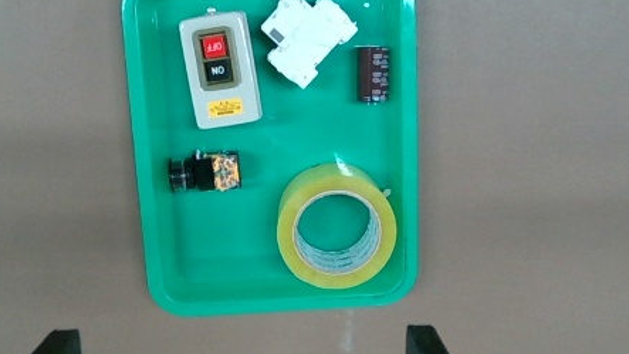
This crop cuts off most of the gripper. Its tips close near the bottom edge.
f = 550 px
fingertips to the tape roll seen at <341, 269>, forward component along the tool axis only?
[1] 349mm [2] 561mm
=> [1] 349mm
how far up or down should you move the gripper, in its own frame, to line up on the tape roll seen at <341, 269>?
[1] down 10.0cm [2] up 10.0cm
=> [1] down 10.0cm
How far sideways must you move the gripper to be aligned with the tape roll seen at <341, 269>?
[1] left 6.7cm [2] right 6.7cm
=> [2] right 6.7cm
